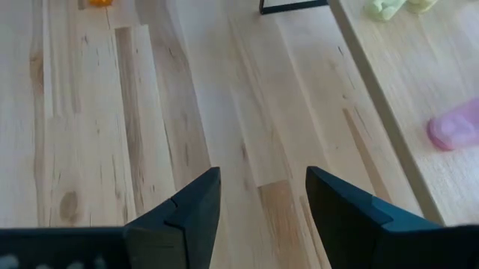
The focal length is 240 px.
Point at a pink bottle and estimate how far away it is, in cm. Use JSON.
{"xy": [453, 128], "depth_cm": 15.0}
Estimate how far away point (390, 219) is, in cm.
6.1
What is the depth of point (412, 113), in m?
0.152
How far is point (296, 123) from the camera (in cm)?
30.3
